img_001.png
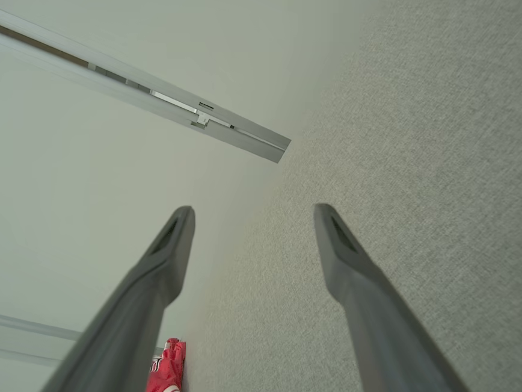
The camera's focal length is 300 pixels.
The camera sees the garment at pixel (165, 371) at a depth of five hundred twelve millimetres.
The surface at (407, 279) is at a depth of one hundred eighty-eight millimetres.
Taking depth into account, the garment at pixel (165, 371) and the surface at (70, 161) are five hundred fifty-nine millimetres apart.
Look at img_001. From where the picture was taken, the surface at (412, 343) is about sixty-four millimetres away.
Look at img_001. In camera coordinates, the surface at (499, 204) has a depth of one hundred fifty-five millimetres.
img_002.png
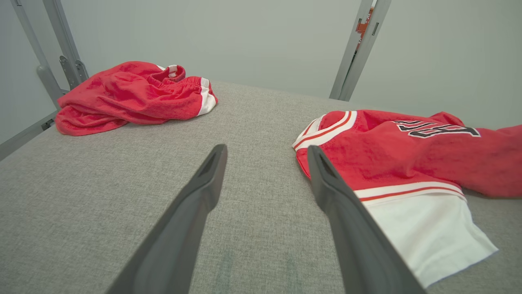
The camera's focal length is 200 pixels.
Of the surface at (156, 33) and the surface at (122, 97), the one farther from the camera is the surface at (156, 33).
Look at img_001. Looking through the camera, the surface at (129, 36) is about six hundred three millimetres away.
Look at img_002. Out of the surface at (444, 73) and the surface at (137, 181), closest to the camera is the surface at (137, 181).
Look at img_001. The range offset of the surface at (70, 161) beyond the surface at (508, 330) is five hundred ninety-eight millimetres.
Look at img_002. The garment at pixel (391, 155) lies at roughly two hundred twenty-four millimetres from the camera.
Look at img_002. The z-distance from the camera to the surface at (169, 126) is two hundred sixty-eight millimetres.
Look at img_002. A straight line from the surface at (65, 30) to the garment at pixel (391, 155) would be one thousand fifty-seven millimetres long.
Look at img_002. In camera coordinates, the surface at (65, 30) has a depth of six hundred eighty millimetres.
